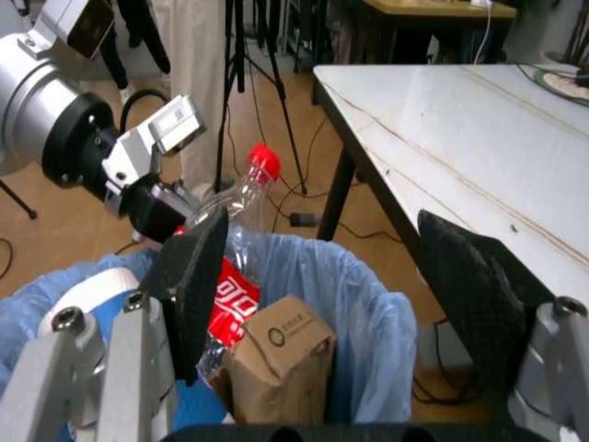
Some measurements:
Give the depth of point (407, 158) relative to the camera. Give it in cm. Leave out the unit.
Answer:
45.6
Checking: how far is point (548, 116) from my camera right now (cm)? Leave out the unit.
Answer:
59.9
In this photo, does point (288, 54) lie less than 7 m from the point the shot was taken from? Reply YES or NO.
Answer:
YES
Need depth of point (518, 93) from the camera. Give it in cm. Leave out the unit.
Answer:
67.9
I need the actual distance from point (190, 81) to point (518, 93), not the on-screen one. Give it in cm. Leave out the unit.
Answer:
101.3
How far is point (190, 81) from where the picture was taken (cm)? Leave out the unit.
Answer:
111.1
